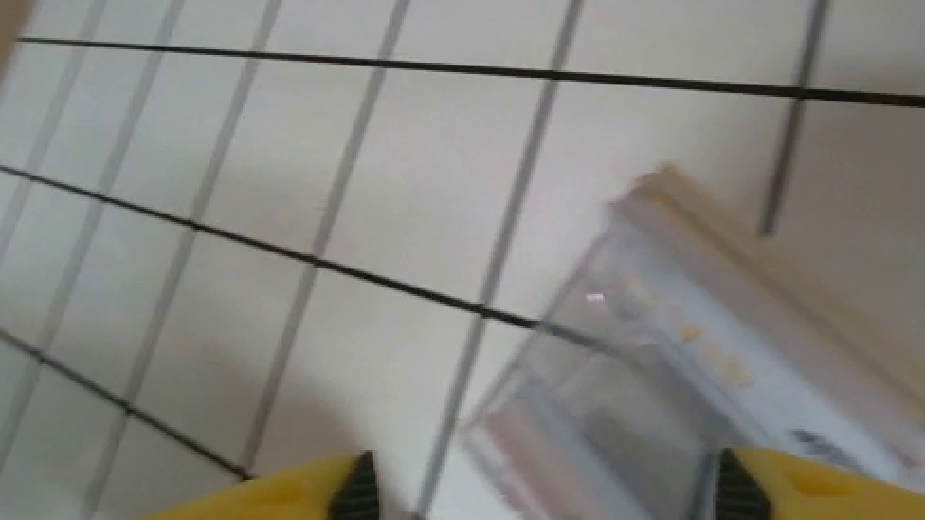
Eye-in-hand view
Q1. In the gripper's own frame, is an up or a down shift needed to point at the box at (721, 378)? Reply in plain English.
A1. In the gripper frame, the vertical direction toward the box at (721, 378) is down.

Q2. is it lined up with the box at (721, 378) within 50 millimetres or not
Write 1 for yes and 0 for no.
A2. 0

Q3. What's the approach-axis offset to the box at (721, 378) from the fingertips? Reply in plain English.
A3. Along the tool axis, the box at (721, 378) sits beyond the tool tip by 3.2 inches.

